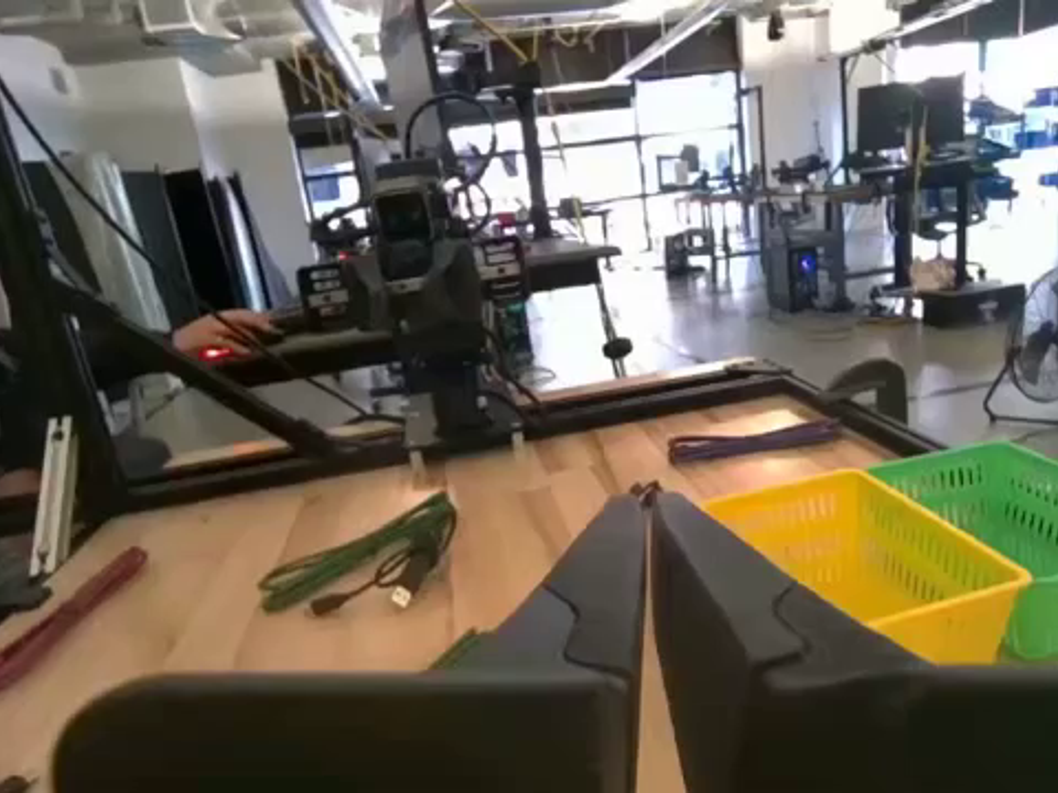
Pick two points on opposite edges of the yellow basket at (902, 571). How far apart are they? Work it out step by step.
Physical size ≈ 15.3 cm
Opposite edges: (768, 489), (1003, 632)
Apparent size = sqrt((1003 - 768)^2 + (632 - 489)^2) = 275 px
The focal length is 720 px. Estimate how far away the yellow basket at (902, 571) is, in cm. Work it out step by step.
Distance from the camera = focal length * physical size / apparent size = 720 * 15.3 / 275 = 40.1 cm
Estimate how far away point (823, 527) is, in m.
0.454
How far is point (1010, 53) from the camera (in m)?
4.496
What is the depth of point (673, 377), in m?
0.879
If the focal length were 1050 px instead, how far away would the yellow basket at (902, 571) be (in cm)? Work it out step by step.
Distance from the camera = focal length * physical size / apparent size = 1050 * 15.3 / 275 = 58.4 cm
